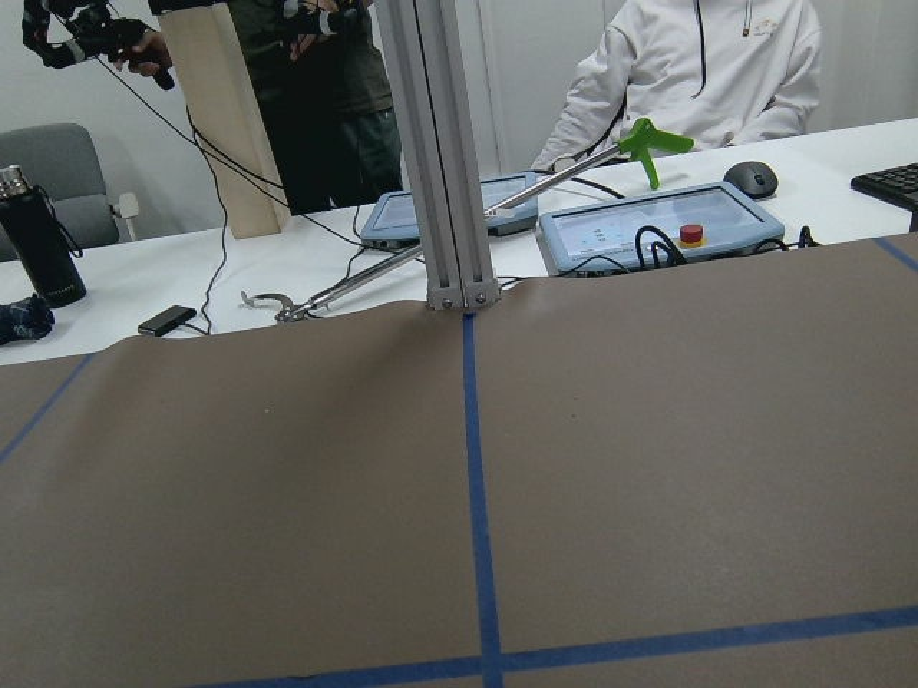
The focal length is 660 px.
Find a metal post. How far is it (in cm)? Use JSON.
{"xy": [438, 172], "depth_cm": 57.5}
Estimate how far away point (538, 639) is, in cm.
33.2
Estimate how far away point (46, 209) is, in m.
1.058
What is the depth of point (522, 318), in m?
0.612
